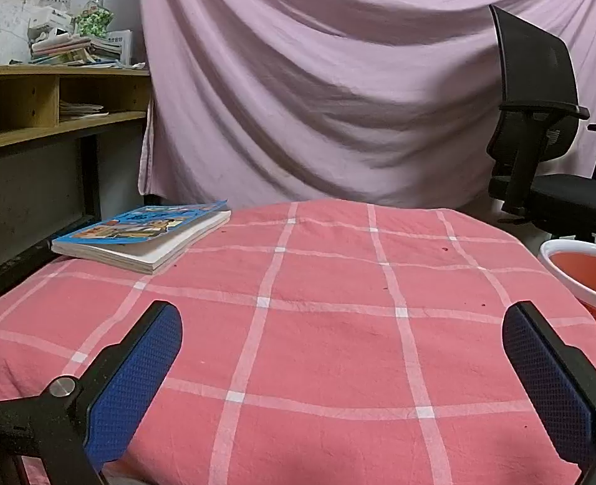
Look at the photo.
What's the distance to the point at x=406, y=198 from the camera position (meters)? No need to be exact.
1.22 m
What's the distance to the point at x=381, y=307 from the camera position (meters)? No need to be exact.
0.29 m
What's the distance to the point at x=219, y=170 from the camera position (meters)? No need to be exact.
1.18 m
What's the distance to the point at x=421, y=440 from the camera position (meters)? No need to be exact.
0.18 m
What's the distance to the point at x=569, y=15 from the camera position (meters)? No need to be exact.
0.93 m
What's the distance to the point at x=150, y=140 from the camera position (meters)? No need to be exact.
1.14 m
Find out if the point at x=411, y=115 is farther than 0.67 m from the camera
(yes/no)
Yes
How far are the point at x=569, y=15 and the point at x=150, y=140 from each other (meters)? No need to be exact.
1.54 m
